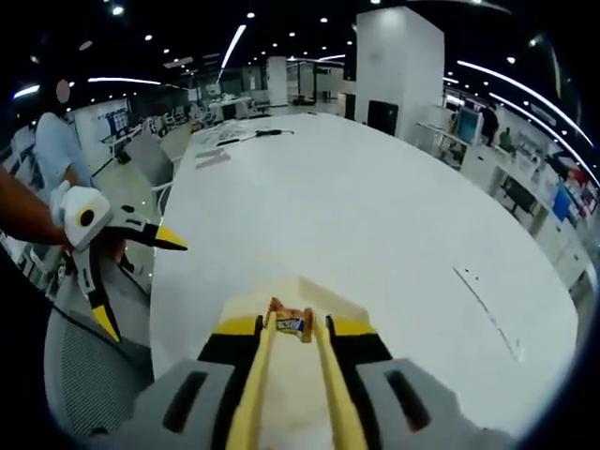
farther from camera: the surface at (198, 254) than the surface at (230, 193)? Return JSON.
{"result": false}

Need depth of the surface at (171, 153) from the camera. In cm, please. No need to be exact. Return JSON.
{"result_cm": 331}

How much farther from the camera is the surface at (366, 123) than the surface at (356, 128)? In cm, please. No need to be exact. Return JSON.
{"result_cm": 146}

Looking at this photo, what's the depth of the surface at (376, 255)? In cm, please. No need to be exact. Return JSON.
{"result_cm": 35}

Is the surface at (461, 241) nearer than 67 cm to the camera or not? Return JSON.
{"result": true}

